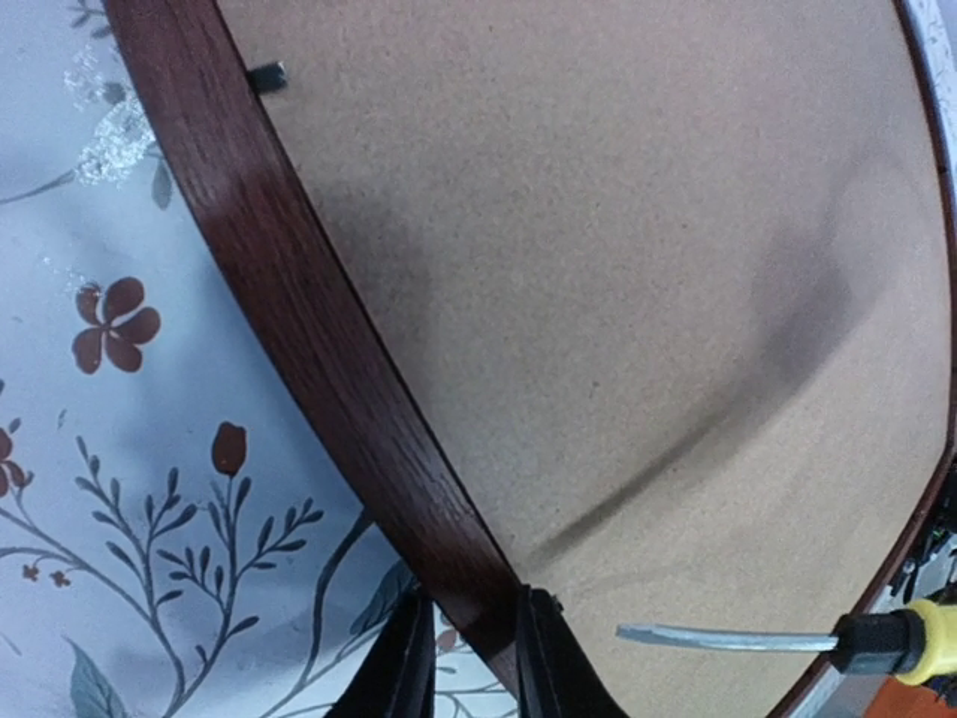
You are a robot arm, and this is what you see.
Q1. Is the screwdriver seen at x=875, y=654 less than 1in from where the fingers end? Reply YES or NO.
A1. NO

